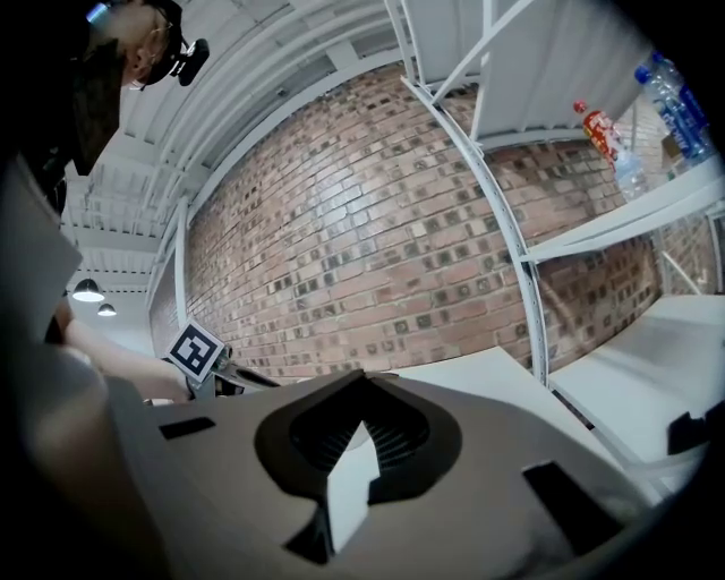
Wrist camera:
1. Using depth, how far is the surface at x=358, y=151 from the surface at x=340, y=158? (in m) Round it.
0.09 m
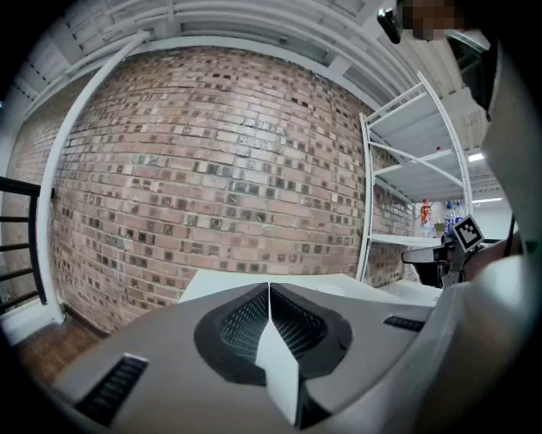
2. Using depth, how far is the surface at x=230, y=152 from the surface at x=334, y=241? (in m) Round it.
0.74 m
